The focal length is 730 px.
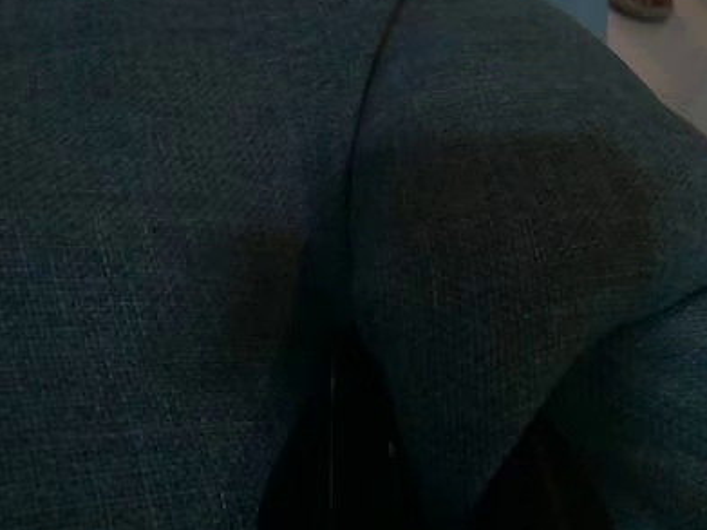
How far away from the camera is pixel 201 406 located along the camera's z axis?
92 millimetres

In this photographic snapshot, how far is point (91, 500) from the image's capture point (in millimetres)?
84

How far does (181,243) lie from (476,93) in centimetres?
4.6

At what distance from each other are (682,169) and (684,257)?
14 mm

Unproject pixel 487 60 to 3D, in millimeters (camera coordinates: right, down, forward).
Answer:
(20, -31, 110)

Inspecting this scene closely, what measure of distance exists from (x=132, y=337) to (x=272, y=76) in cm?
4.8

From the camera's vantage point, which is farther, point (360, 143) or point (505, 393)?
point (360, 143)

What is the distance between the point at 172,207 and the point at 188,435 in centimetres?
3.1

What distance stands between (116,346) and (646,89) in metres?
0.089

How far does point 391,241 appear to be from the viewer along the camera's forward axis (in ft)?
0.289

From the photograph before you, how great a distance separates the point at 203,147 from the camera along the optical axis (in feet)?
0.352

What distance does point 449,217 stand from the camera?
0.273ft

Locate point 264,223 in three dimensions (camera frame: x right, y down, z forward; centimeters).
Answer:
(-1.3, -0.6, 10.6)

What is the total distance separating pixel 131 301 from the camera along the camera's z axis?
0.306ft

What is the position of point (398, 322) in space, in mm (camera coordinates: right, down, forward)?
(5, 6, 80)

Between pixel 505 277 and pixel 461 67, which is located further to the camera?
pixel 461 67

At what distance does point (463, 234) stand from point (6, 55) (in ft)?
0.247

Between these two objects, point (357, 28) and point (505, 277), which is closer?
point (505, 277)

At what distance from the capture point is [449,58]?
112 millimetres

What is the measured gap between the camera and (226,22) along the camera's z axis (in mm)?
121

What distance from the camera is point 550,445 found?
0.239ft
